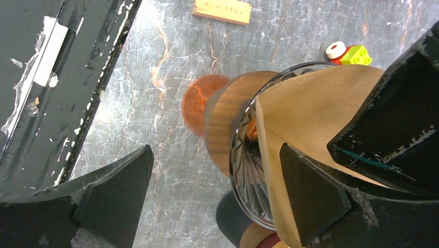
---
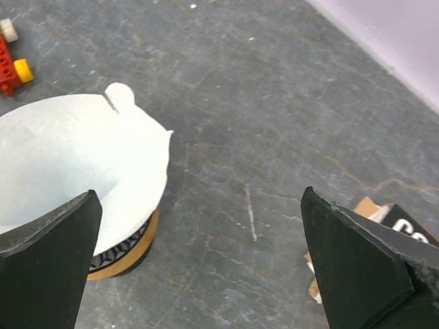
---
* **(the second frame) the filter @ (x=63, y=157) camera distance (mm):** 197
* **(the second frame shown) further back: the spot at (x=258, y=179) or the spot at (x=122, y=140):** spot at (x=258, y=179)
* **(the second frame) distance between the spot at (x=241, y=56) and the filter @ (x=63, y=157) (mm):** 360
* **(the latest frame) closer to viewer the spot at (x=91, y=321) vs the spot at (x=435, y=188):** spot at (x=91, y=321)
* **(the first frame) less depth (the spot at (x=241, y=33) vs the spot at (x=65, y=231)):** spot at (x=65, y=231)
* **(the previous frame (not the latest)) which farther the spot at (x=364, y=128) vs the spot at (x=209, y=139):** spot at (x=209, y=139)
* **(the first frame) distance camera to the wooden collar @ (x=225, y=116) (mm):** 174
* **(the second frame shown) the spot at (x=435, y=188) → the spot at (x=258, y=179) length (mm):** 246
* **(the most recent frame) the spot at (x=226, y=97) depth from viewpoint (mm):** 477
